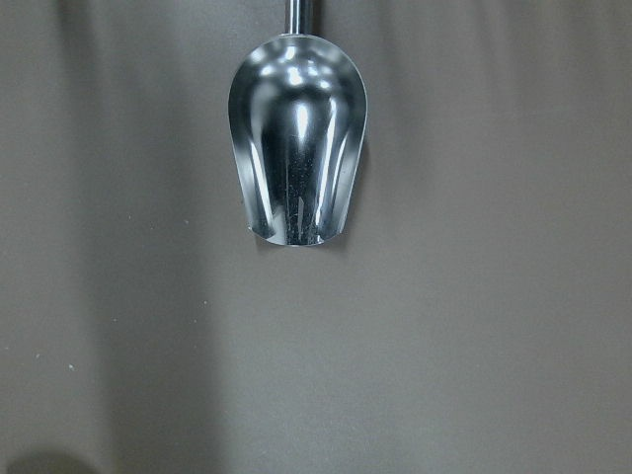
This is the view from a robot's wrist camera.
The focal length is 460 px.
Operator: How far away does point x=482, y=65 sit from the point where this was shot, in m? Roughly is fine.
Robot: 0.36 metres
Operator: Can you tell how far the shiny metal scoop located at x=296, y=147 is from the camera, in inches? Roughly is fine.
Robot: 13 inches
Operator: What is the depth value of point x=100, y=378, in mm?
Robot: 350 millimetres
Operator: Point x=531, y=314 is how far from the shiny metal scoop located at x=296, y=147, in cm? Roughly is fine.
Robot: 23 centimetres
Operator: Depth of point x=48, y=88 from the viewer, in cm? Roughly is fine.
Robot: 35 centimetres
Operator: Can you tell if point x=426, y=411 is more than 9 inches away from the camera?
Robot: yes
